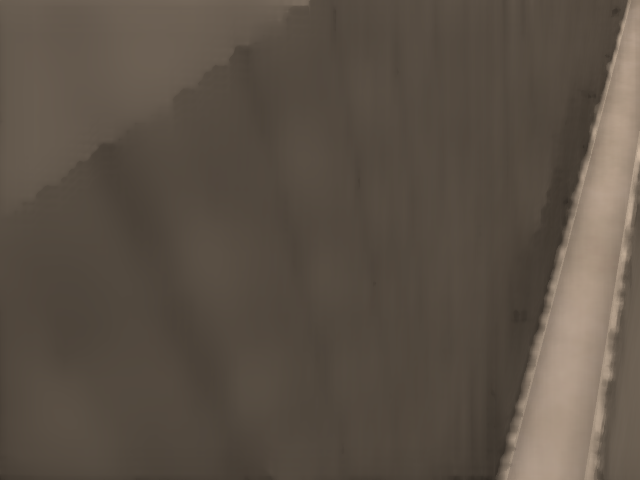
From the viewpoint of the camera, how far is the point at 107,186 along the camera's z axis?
0.111m

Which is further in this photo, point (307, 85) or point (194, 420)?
point (307, 85)

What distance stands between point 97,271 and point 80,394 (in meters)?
0.024

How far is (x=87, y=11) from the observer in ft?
0.334

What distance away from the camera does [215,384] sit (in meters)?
0.152

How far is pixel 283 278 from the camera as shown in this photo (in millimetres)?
176

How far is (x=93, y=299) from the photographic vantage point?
112 mm

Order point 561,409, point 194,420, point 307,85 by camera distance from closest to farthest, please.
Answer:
point 194,420
point 307,85
point 561,409

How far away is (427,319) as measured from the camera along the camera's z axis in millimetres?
324

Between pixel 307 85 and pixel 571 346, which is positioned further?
pixel 571 346

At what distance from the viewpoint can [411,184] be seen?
0.267 meters

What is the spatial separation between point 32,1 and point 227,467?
0.405 feet

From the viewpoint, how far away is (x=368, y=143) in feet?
0.713

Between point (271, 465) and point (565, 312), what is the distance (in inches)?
31.68

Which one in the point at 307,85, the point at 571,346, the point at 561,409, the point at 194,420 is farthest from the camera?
the point at 571,346

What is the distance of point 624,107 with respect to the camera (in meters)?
1.353

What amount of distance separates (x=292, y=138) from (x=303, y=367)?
0.076 m

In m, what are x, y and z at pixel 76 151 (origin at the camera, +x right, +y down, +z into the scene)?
(-0.042, -0.015, 0.104)

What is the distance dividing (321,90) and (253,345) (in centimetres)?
7.8

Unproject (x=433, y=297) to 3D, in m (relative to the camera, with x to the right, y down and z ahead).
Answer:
(0.062, 0.032, 0.329)

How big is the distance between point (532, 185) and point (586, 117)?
23.09 inches

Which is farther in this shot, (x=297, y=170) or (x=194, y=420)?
(x=297, y=170)

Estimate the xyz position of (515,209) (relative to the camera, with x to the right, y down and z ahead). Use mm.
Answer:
(174, -27, 533)
